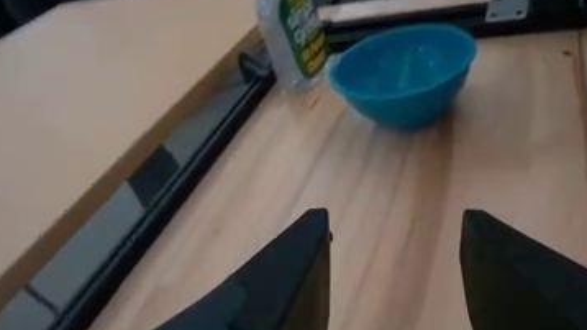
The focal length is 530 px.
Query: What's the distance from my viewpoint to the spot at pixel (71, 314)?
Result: ~46.8 centimetres
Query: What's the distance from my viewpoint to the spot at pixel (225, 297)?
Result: ~7.0 centimetres
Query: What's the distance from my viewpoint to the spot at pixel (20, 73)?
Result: ~103.6 centimetres
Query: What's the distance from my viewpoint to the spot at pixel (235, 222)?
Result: ~52.1 centimetres
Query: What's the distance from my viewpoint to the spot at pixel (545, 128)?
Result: ~47.4 centimetres
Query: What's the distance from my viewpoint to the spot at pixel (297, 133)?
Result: ~61.3 centimetres
